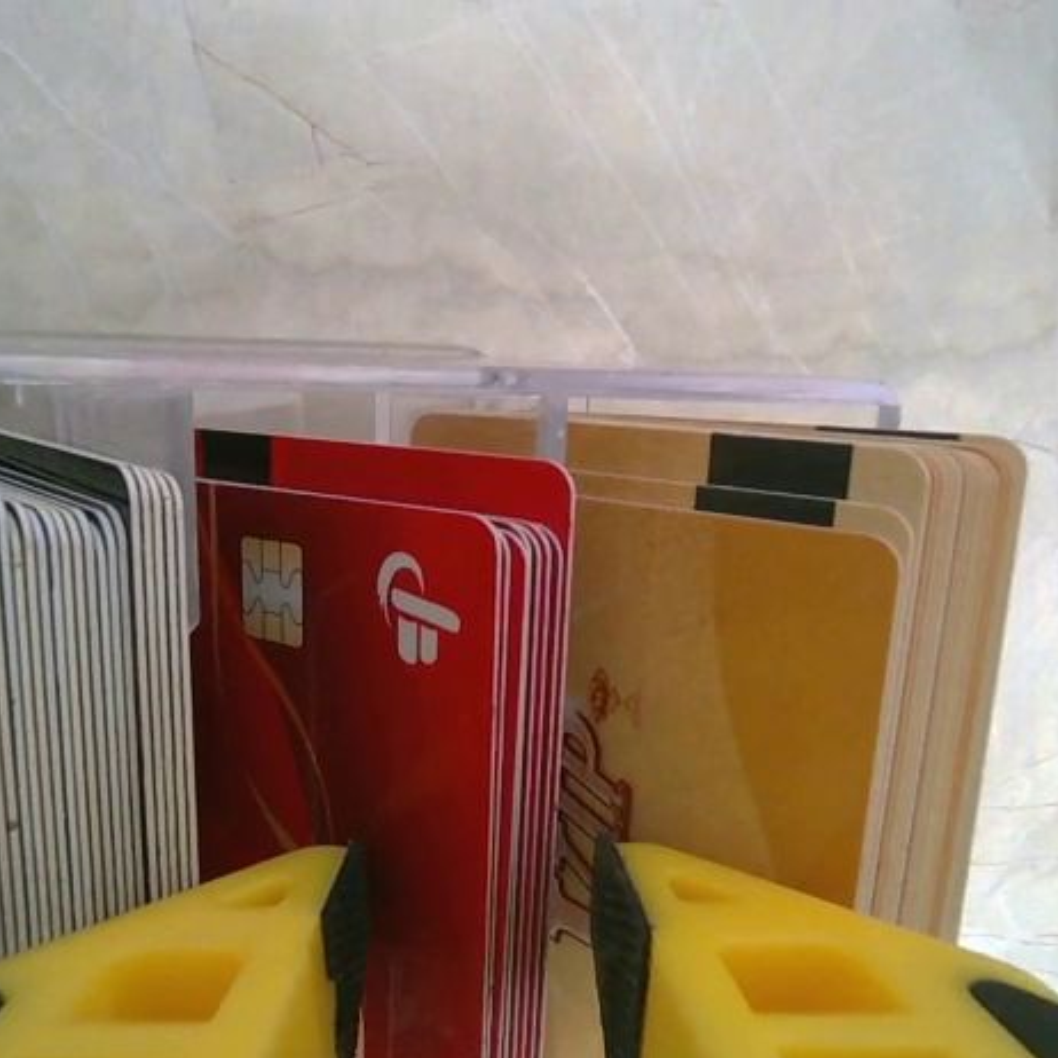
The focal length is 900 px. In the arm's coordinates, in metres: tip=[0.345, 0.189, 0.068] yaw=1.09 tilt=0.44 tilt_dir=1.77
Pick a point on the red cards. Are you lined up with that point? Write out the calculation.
Red cards: at (365, 665)
Spot straight below the gripper: (479, 892)
Error right in the image ~ -0.010 m
Error up in the image ~ 0.026 m
Image right, in the arm's axes = (cos(yaw), sin(yaw)) = (cos(1.09), sin(1.09)) = (0.462, 0.887)
Image up, in the arm's axes = (-sin(yaw), cos(yaw)) = (-0.887, 0.462)
Move = error right * image right + error up * image up = -0.010 * (0.462, 0.887) + 0.026 * (-0.887, 0.462) = (-0.028, 0.003) m
New position = tip + move = (0.345, 0.189) + (-0.028, 0.003) = (0.317, 0.192) m
Distance to move = sqrt((-0.028)**2 + 0.003**2) = 0.028 m
Lined up (within 0.02 m)? 0.028 >= 0.02, so no
